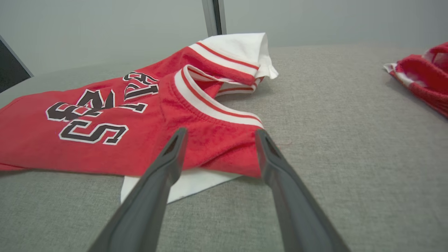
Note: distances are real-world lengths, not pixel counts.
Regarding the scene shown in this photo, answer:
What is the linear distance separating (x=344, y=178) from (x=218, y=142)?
0.10 meters

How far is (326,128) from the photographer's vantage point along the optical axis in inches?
6.62

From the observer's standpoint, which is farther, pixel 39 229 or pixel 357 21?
pixel 357 21

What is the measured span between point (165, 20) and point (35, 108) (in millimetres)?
541

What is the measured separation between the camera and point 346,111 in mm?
183

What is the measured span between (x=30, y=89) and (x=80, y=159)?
41.2 cm

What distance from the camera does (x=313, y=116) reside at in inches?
7.17

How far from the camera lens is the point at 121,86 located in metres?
0.23

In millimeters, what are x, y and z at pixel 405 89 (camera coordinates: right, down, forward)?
(223, -43, 200)

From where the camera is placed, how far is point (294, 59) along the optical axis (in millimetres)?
297

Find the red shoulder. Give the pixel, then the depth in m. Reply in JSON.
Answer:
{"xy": [217, 147], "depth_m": 0.140}

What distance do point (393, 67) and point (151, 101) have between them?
0.32m

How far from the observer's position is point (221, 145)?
0.14 meters

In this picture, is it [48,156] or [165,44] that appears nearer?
[48,156]

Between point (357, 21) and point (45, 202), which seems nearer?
point (45, 202)

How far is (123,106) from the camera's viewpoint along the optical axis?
0.19 metres

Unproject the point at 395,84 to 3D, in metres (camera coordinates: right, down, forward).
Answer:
(0.219, -0.050, 0.209)

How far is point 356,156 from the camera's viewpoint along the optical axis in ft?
0.47
